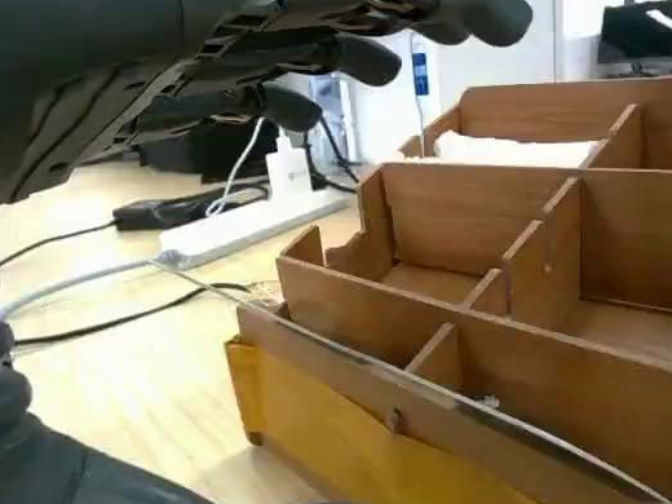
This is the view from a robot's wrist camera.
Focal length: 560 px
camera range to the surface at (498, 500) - 13.2 cm.
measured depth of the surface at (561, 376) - 14.2 cm.
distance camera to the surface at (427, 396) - 14.3 cm.
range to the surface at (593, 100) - 22.3 cm.
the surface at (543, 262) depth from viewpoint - 18.5 cm.
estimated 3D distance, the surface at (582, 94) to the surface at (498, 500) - 17.2 cm.
